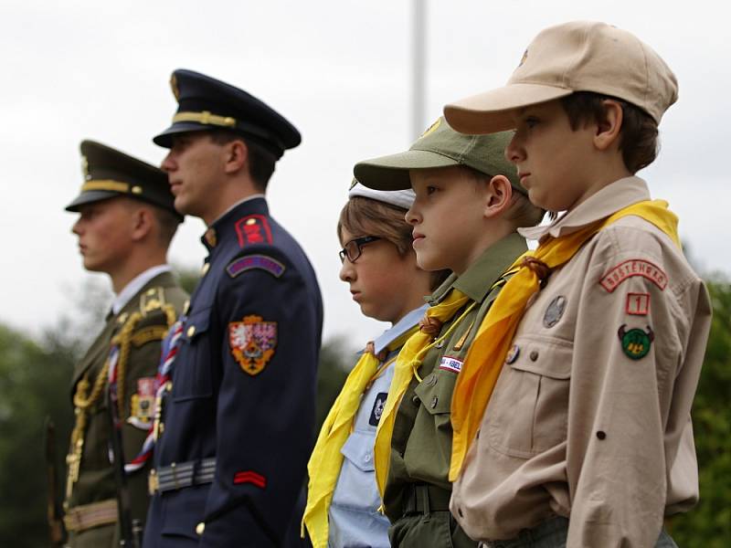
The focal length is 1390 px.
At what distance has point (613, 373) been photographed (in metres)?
2.71

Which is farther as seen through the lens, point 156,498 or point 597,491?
point 156,498

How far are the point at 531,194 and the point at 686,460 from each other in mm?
662

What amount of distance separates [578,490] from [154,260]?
4749mm

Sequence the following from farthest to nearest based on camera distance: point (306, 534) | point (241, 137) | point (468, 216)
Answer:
point (241, 137) → point (306, 534) → point (468, 216)

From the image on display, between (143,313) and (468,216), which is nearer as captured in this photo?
(468,216)

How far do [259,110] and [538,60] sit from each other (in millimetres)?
2937

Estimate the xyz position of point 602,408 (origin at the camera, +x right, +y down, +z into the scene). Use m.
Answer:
(0.46, 0.26, 2.71)

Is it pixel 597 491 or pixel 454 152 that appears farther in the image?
pixel 454 152

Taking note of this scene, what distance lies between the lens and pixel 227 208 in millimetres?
5734

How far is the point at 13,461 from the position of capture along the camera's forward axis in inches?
1151

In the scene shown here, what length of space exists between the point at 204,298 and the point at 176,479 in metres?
0.72

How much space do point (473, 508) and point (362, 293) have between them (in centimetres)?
150

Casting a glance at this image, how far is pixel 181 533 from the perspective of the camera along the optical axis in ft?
17.3

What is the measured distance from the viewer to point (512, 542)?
3.00 m

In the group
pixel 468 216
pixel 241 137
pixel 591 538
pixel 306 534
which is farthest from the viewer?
pixel 241 137

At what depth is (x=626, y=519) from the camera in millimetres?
2635

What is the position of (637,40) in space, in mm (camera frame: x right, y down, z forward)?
(592, -509, 3025)

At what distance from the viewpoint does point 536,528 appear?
2961mm

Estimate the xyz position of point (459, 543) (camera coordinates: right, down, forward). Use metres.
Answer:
(0.23, 0.65, 3.35)

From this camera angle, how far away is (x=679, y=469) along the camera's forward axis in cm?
290

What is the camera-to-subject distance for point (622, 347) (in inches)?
107

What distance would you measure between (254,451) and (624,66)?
265 centimetres
